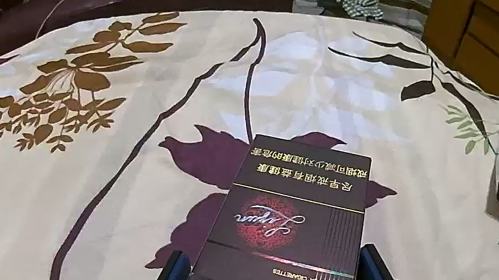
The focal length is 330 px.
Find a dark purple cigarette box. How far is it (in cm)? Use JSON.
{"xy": [272, 279], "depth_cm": 10.4}
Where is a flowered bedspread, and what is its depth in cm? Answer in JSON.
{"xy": [39, 184], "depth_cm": 15.8}
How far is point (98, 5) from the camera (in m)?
1.152
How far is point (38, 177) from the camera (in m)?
0.162
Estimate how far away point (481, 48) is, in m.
1.272
